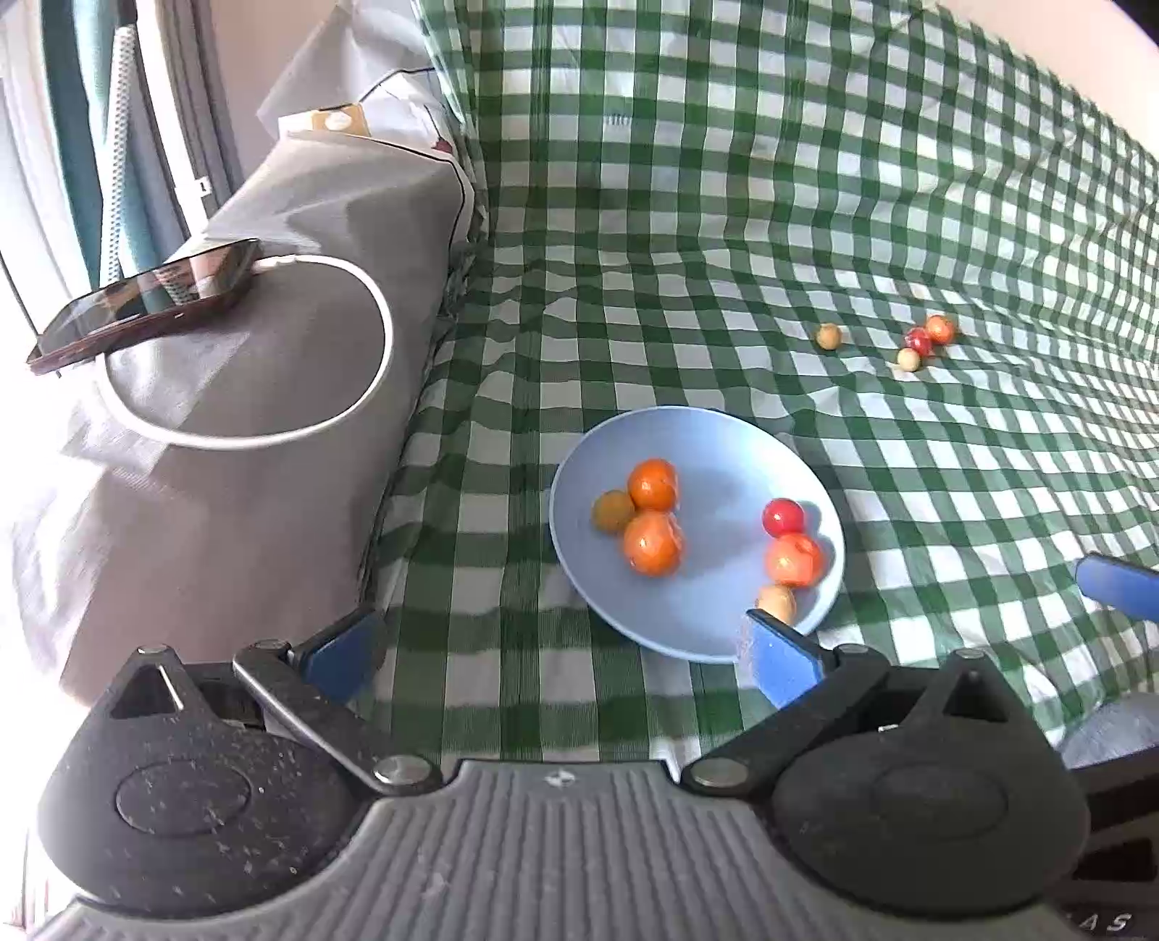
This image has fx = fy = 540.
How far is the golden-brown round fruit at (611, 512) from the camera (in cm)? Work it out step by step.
Actual size ≈ 2.9 cm
Edges: (599, 530), (626, 492)
Apparent size = √((626 − 599)² + (530 − 492)²) = 47 px
Distance = focal length × actual size ÷ apparent size = 540 × 2.9 ÷ 47 = 33.3 cm
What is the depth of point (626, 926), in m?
0.037
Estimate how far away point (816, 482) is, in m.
0.346
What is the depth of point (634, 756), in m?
0.250
